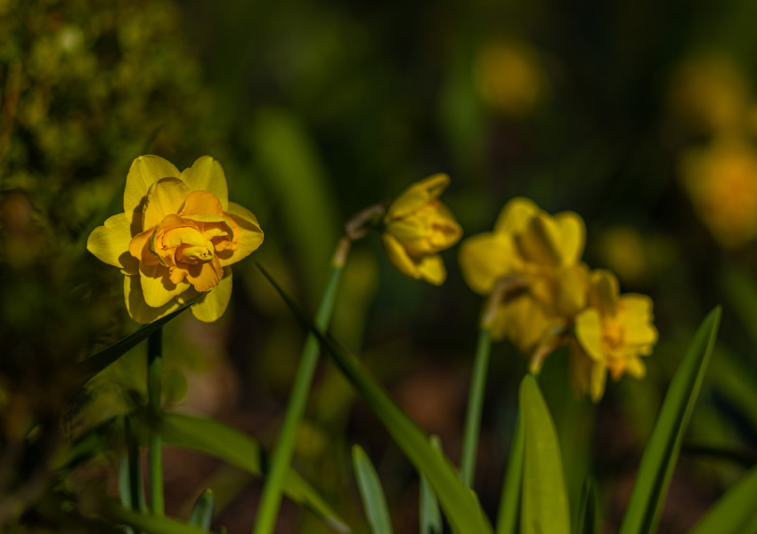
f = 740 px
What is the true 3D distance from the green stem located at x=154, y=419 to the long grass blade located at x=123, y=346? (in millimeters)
35 millimeters

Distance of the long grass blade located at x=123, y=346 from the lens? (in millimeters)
261 millimeters

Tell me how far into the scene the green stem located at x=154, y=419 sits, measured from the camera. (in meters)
0.280 meters

